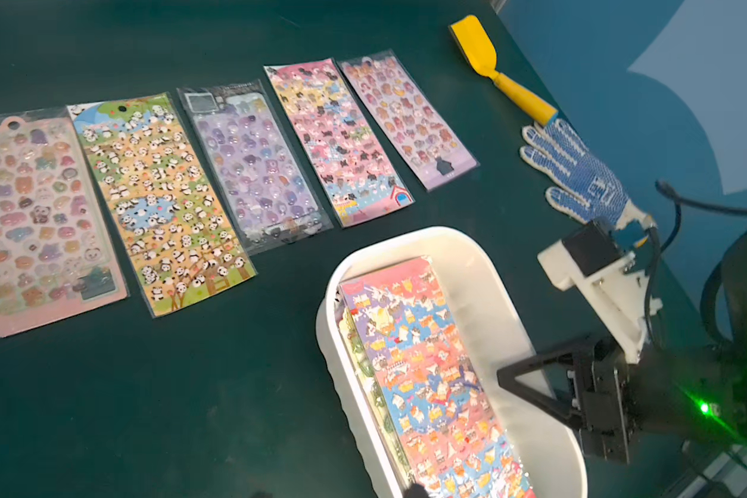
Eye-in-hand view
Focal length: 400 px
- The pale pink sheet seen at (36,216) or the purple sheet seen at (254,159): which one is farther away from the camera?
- The purple sheet
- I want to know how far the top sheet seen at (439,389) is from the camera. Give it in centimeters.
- About 34.9 centimeters
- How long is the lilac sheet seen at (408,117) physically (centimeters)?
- About 19.8 centimeters
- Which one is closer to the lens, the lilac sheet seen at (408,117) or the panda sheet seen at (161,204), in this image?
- The panda sheet
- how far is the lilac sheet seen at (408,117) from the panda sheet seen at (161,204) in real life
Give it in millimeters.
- About 322 millimeters
